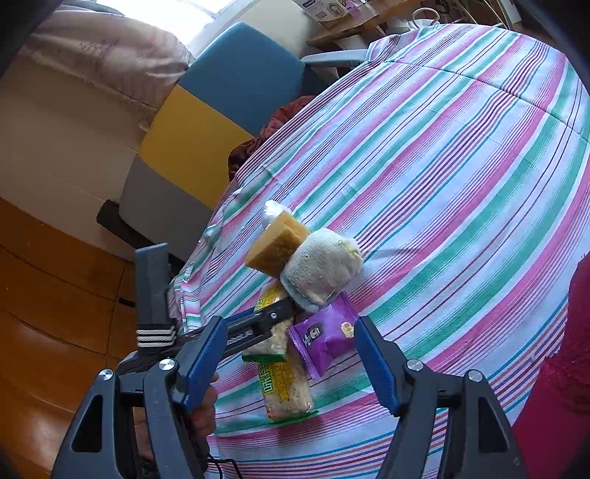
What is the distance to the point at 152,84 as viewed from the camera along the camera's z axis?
2.134ft

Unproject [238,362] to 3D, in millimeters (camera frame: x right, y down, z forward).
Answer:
(-71, 144, 281)

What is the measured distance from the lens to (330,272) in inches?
7.56

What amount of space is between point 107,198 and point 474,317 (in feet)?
5.377

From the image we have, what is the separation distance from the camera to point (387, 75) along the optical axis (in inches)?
10.71

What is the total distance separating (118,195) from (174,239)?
0.543m

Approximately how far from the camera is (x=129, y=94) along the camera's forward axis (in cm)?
64.9

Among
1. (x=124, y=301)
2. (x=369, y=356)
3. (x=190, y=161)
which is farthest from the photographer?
(x=124, y=301)

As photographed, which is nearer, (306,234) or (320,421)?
(320,421)

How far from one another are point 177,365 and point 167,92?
1.124 meters

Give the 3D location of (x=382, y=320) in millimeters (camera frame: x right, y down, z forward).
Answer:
(77, 52, 173)

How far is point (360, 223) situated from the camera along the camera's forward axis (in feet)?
0.753

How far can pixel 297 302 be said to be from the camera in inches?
8.48

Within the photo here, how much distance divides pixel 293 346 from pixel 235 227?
0.278 m

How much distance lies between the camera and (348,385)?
0.167 meters

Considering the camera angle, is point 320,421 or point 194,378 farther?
point 320,421

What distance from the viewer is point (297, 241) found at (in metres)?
0.230

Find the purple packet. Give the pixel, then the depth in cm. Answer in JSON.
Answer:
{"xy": [325, 337], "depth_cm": 16.9}
